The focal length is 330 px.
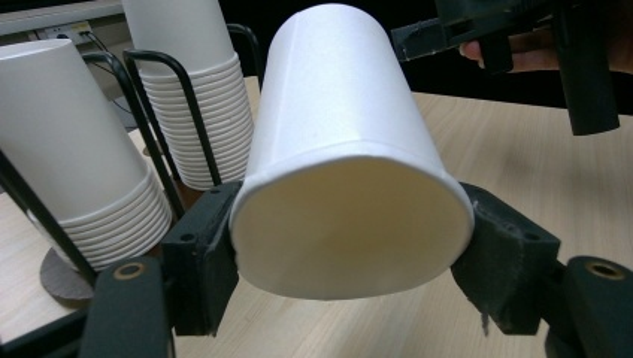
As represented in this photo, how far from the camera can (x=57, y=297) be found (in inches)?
7.92

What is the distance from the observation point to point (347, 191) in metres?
0.063

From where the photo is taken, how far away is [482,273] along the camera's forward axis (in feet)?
0.244

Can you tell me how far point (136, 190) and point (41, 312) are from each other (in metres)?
0.097

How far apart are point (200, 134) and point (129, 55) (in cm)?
6.9

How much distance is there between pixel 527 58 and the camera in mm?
238

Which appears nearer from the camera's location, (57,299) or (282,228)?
(282,228)

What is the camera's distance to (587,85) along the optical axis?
206mm

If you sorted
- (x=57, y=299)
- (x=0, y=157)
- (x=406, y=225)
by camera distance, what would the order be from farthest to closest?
(x=57, y=299) > (x=0, y=157) > (x=406, y=225)

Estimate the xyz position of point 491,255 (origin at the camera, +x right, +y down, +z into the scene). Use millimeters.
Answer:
(39, 17, 71)

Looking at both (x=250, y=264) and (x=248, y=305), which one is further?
(x=248, y=305)

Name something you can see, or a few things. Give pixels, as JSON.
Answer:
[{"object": "cup", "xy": [344, 140]}]

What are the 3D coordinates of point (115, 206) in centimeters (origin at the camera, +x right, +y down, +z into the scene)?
(-12.3, 1.7, 19.7)

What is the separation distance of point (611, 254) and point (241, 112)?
0.272 metres

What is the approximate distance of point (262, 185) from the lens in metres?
0.064

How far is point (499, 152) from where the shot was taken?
30.7 cm

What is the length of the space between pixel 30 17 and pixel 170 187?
158.6 cm

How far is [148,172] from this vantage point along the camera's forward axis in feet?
0.732
